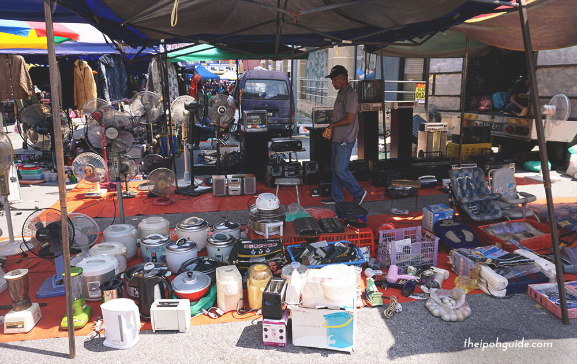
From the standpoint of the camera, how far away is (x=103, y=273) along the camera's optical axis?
143 inches

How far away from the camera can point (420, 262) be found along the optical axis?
4.32 m

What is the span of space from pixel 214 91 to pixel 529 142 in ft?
59.6

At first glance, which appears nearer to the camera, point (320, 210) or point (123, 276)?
point (123, 276)

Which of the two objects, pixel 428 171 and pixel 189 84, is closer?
pixel 428 171

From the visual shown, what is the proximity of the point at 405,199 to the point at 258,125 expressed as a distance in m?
3.39

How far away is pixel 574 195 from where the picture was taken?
719cm

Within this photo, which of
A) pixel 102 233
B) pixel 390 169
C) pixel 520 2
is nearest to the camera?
pixel 520 2

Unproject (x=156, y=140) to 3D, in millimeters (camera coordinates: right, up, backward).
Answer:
(-3221, 1018, -9133)

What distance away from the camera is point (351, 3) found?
13.2ft

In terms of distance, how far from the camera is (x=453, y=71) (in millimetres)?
10898

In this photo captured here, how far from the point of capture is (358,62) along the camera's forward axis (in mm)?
16359

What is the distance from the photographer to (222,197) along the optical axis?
7.29 metres

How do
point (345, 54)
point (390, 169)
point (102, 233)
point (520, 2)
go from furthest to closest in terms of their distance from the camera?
1. point (345, 54)
2. point (390, 169)
3. point (102, 233)
4. point (520, 2)

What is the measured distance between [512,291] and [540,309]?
11.6 inches

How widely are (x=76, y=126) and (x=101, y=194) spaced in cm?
266

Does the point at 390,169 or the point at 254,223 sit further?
the point at 390,169

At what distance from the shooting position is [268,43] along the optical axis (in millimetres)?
7363

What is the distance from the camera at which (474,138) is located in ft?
29.2

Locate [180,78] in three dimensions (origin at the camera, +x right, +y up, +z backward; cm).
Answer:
(-384, 368, -1340)

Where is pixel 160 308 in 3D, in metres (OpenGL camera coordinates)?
(-1.10, -1.09, -3.22)

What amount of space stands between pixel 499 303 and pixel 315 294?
1984 millimetres

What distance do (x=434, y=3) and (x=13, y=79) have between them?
24.3 ft
